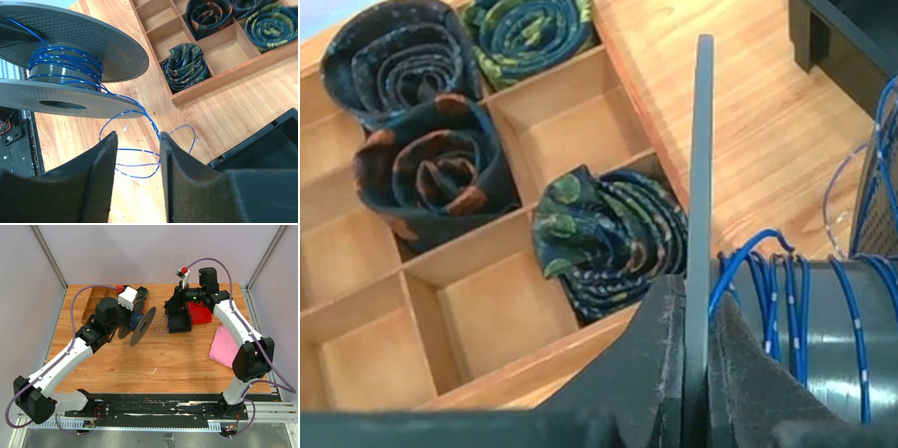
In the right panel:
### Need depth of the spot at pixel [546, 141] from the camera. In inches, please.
Around 19.4 in

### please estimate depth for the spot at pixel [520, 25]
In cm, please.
Around 49.2 cm

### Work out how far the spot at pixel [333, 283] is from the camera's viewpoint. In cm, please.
Around 49.4 cm

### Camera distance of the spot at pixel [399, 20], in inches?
Around 18.9 in

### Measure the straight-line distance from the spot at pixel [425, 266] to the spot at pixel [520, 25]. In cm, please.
Around 17.7 cm

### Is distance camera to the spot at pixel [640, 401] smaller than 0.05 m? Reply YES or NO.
NO

